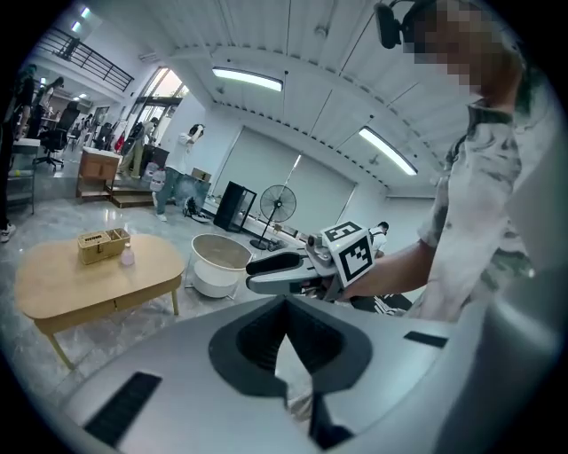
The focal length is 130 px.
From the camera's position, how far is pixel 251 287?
17.9 cm

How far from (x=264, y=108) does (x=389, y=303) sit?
4977 millimetres

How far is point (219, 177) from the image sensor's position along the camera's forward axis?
3366 mm

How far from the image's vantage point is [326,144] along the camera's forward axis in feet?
9.849

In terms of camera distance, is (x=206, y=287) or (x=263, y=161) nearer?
(x=206, y=287)

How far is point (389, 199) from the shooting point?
3304mm

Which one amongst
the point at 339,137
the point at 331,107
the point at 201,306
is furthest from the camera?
the point at 339,137

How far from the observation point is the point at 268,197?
119.25 inches

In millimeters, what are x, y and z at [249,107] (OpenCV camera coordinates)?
(-879, -3041, 2628)

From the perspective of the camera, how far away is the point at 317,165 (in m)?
3.405

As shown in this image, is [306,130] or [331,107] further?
[306,130]

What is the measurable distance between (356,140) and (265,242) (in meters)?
3.094

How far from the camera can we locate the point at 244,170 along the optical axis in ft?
11.028

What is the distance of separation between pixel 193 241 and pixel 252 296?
35.67 inches

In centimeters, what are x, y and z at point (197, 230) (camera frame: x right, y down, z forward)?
(-163.8, 3.0, 225.4)

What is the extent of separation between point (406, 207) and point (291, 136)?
11.379 feet

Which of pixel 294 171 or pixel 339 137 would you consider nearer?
pixel 339 137

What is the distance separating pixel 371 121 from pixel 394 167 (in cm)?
130.5

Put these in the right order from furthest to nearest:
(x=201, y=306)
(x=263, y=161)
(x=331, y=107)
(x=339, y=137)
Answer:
1. (x=263, y=161)
2. (x=339, y=137)
3. (x=331, y=107)
4. (x=201, y=306)

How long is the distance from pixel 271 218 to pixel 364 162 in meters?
2.717

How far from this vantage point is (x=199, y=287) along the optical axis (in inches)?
41.35

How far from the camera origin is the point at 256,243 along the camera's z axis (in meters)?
3.062

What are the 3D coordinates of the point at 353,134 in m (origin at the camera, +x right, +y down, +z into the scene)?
(1.326, -1.824, 2.105)
